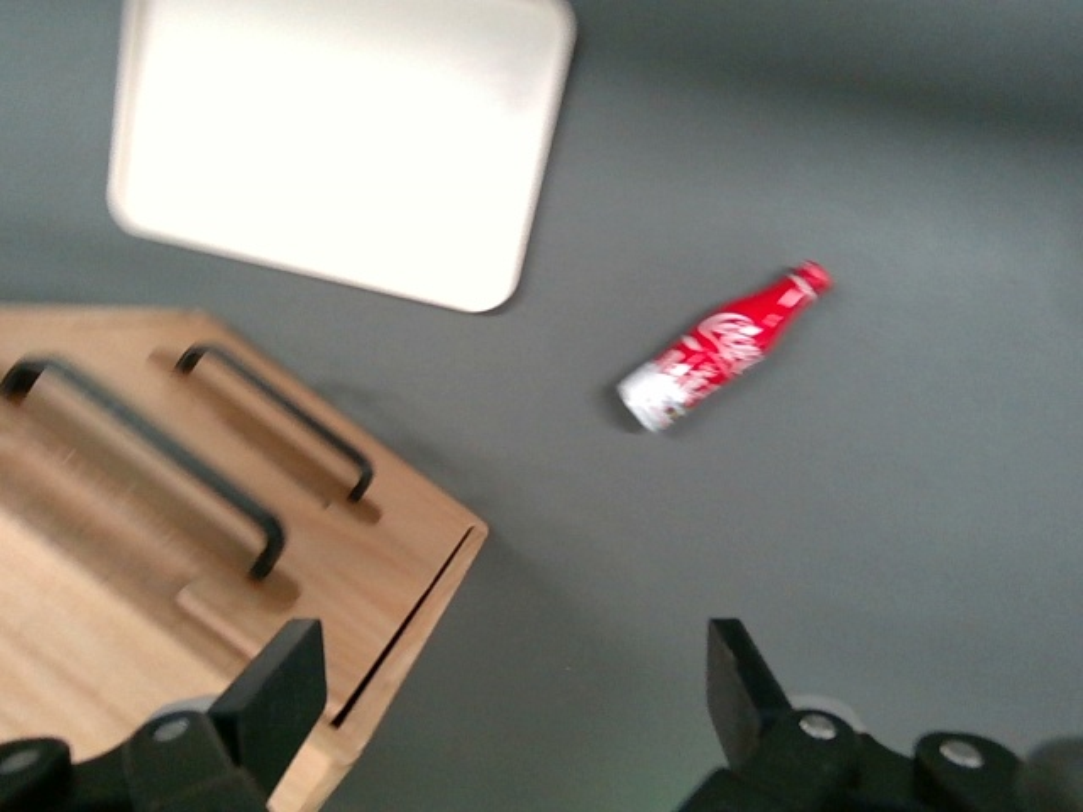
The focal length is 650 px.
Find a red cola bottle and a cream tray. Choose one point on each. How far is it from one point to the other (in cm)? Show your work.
Red cola bottle: pixel (720, 349), depth ≈ 53.1 cm
Cream tray: pixel (339, 136), depth ≈ 57.6 cm
Gap across the image ≈ 37.9 cm
Depth gap = 57.6 − 53.1 = 4.5 cm
Distance = √(gap across the image² + depth gap²) = √(37.9² + 4.5²) = 38.2 cm
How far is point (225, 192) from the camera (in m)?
0.59
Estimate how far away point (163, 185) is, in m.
0.60
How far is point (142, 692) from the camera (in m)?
0.29
